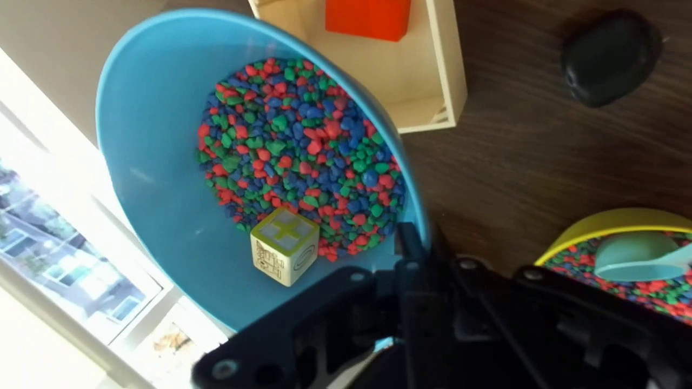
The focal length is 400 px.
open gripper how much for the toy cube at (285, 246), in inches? About 1.6 inches.
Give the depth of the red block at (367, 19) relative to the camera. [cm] 30.0 centimeters, roughly.
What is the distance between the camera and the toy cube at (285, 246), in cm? Roughly 21.5 centimeters.
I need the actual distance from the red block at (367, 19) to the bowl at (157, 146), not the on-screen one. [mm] Roughly 180 millimeters in a straight line.
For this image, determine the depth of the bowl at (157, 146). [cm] It's 21.6 centimeters away.
